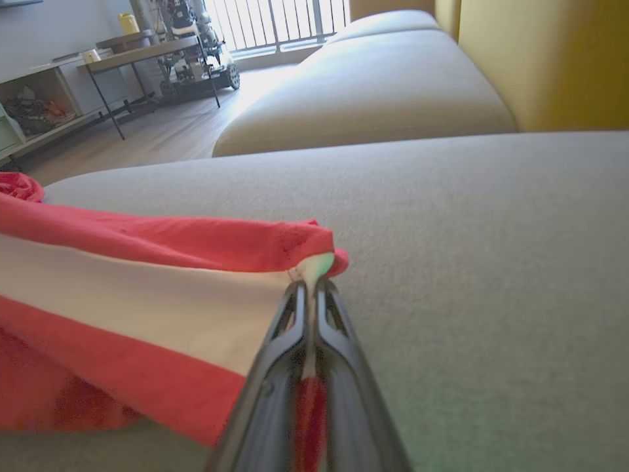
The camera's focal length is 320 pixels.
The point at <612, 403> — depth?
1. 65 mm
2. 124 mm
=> 2. 124 mm
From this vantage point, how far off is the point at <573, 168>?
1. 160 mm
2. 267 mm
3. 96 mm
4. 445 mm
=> 2. 267 mm
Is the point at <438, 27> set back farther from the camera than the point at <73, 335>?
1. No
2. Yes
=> 2. Yes
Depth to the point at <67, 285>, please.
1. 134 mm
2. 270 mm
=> 1. 134 mm
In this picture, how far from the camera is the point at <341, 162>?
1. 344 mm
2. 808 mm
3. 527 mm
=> 1. 344 mm
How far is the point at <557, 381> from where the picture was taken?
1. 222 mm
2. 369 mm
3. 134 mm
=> 3. 134 mm
